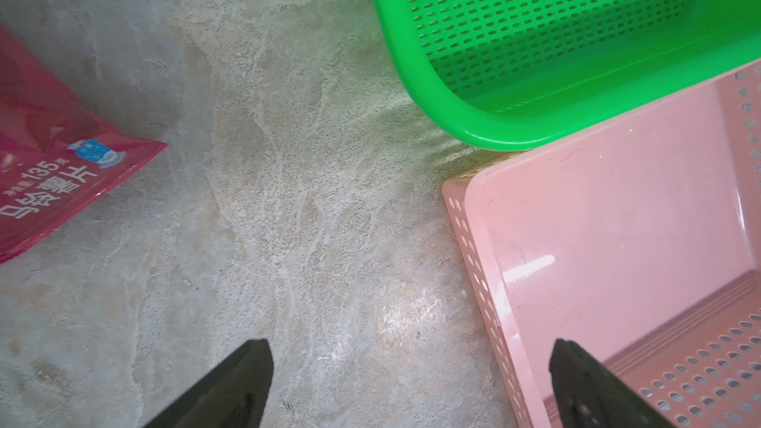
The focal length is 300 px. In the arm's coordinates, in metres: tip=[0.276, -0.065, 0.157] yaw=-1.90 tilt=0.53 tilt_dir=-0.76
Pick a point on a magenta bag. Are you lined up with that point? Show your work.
Magenta bag: at (60, 157)
Where the gripper would land: (370, 248)
Offset right in the picture: about -0.153 m
Offset up in the picture: about 0.061 m
Picture right, in the arm's axes = (cos(yaw), sin(yaw)) = (cos(-1.90), sin(-1.90)) = (-0.323, -0.946)
Picture up, in the arm's axes = (-sin(yaw), cos(yaw)) = (0.946, -0.323)
Move = offset right * picture right + offset up * picture up = -0.153 * (-0.323, -0.946) + 0.061 * (0.946, -0.323) = (0.107, 0.125) m
New position = tip + move = (0.276, -0.065) + (0.107, 0.125) = (0.383, 0.060) m
Length of the move = sqrt(0.107^2 + 0.125^2) = 0.165 m
Lined up (within 0.02 m)? 0.165 >= 0.02, so no
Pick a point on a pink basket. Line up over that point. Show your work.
Pink basket: at (657, 240)
Where the gripper would land: (370, 248)
Offset right in the picture: about 0.278 m
Offset up in the picture: about -0.006 m (measured in the arm's xy plane; from this camera angle, the point appears above the landing spot)
Picture right, in the arm's axes = (cos(yaw), sin(yaw)) = (cos(-1.90), sin(-1.90)) = (-0.323, -0.946)
Picture up, in the arm's axes = (-sin(yaw), cos(yaw)) = (0.946, -0.323)
Move = offset right * picture right + offset up * picture up = 0.278 * (-0.323, -0.946) + (-0.006) * (0.946, -0.323) = (-0.095, -0.261) m
New position = tip + move = (0.276, -0.065) + (-0.095, -0.261) = (0.181, -0.326) m
Length of the move = sqrt((-0.095)^2 + (-0.261)^2) = 0.278 m
Lined up to begin with (within 0.02 m)? 0.278 >= 0.02, so no
